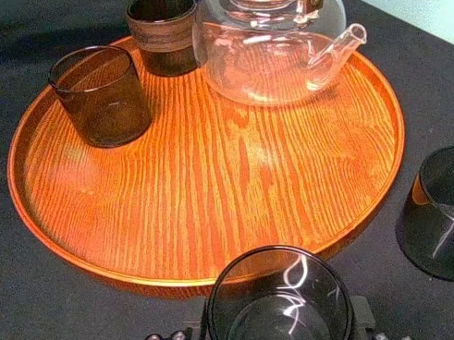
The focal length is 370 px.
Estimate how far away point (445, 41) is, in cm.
39.5
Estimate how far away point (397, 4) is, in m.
0.44
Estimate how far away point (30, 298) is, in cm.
23.2
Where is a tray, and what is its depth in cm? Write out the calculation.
Location: (243, 175)
Opposite edges: (9, 156), (393, 181)
Size in the image = √((393 - 9)² + (181 - 156)²) = 385 px
Actual size ≈ 30.1 cm
Depth = focal length × actual size / size in the image = 370 × 30.1 / 385 = 28.9 cm
